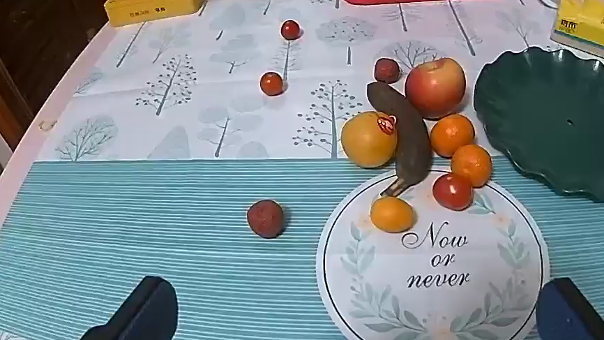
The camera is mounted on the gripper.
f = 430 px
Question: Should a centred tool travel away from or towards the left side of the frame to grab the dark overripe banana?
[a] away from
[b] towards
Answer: [a] away from

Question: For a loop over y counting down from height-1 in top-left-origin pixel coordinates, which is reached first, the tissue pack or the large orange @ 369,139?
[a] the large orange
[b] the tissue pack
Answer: [a] the large orange

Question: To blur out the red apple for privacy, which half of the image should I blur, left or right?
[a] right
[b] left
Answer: [a] right

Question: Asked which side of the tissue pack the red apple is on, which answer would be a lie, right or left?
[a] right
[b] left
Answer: [a] right

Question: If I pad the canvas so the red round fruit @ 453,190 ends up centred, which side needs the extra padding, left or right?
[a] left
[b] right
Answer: [b] right

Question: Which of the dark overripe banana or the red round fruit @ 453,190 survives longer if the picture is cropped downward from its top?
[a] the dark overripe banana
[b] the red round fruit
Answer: [b] the red round fruit

